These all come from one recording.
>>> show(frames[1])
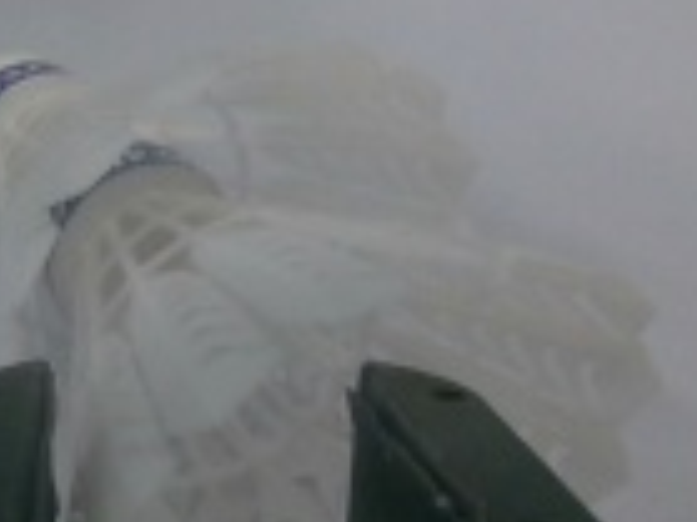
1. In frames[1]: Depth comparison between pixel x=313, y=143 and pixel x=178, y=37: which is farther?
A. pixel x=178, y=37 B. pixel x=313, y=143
A. pixel x=178, y=37
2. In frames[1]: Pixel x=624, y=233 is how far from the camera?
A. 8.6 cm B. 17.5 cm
B. 17.5 cm
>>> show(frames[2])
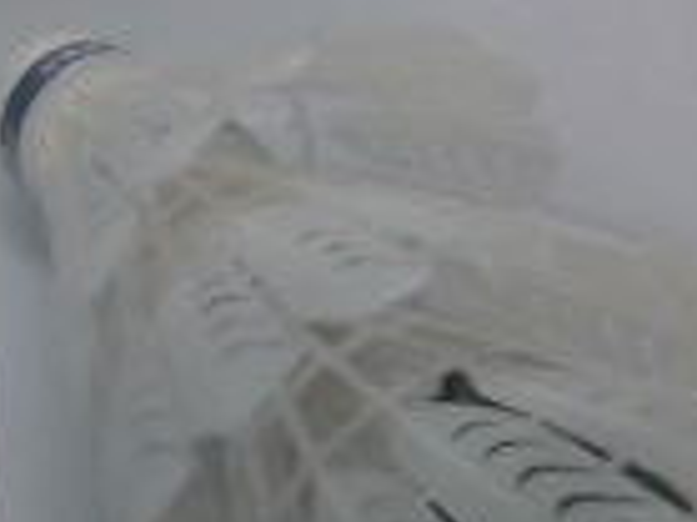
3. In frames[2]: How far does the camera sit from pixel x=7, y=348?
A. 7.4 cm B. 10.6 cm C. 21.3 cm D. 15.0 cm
D. 15.0 cm
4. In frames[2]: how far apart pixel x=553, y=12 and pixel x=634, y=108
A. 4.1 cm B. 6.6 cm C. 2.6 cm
C. 2.6 cm
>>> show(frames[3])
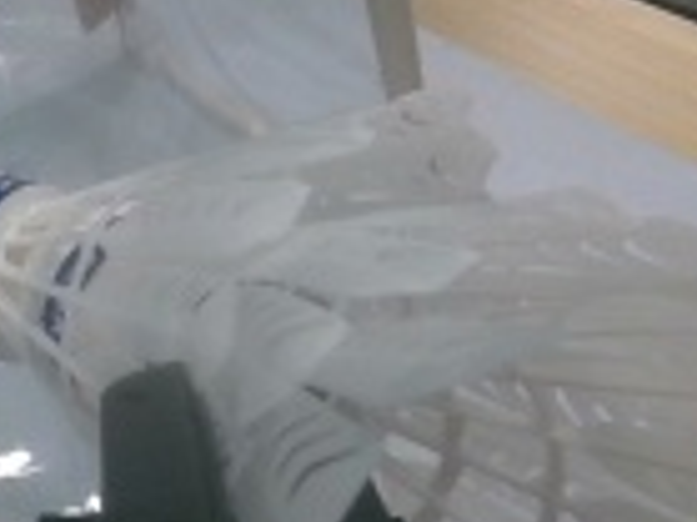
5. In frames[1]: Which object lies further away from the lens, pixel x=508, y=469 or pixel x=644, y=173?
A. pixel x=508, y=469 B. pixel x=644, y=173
B. pixel x=644, y=173
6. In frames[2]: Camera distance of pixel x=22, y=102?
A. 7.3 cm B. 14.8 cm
B. 14.8 cm
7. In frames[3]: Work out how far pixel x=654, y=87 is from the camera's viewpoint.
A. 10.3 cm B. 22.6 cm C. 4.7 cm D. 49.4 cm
D. 49.4 cm
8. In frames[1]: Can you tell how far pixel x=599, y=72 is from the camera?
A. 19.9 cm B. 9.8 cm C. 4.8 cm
A. 19.9 cm
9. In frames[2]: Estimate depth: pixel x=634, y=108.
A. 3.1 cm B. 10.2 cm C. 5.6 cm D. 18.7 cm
D. 18.7 cm
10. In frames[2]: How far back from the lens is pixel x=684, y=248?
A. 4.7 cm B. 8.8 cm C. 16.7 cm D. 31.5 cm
C. 16.7 cm
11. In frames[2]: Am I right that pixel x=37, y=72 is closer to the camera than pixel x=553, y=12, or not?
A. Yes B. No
A. Yes
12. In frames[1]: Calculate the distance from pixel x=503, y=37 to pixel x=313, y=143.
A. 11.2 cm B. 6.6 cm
B. 6.6 cm
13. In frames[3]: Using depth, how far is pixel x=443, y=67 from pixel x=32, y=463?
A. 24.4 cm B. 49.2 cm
A. 24.4 cm
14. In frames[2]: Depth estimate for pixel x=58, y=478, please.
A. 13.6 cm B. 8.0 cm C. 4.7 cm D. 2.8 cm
A. 13.6 cm
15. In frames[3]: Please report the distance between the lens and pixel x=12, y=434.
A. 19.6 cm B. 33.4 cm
B. 33.4 cm
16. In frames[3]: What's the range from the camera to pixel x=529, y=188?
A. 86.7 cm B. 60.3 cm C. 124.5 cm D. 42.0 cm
D. 42.0 cm
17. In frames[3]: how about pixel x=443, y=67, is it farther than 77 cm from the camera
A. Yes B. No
B. No
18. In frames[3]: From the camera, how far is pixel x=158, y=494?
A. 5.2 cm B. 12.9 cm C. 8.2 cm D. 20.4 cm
C. 8.2 cm
